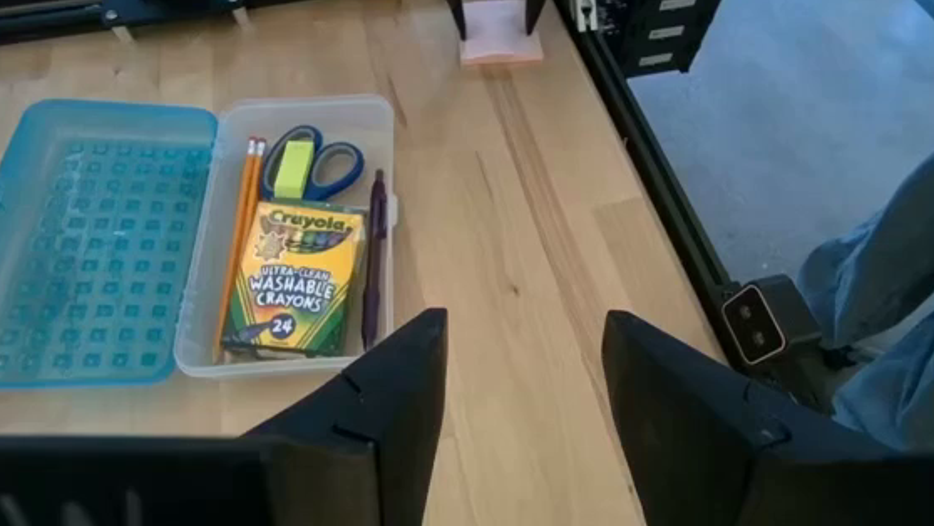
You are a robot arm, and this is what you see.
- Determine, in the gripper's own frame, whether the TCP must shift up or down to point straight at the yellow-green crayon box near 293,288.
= down
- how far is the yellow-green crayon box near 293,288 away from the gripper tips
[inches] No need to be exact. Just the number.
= 11
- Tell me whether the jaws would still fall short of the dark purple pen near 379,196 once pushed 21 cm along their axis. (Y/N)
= Y
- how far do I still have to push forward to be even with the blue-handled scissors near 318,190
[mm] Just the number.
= 304
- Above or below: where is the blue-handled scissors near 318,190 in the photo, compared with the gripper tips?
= above
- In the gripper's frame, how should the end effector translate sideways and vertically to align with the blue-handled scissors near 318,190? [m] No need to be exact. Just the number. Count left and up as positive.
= 0.13, -0.05
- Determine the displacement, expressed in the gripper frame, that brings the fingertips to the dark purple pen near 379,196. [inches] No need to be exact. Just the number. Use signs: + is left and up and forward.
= 3, -2, 11
